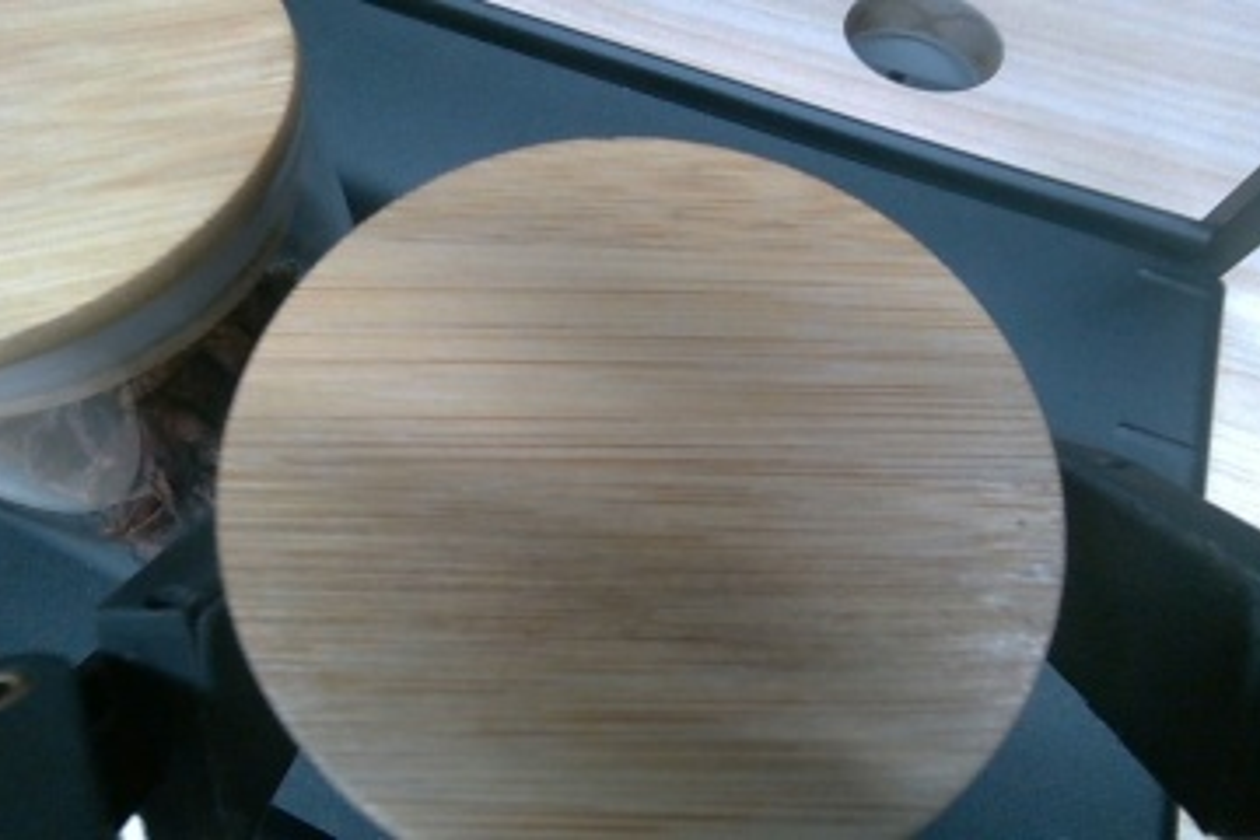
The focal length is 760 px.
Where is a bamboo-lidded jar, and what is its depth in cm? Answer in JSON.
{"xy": [99, 194], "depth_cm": 7.1}
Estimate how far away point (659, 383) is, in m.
0.064
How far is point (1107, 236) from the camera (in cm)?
18.4
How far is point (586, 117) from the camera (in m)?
0.201
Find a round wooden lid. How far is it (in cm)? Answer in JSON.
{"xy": [645, 533], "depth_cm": 5.9}
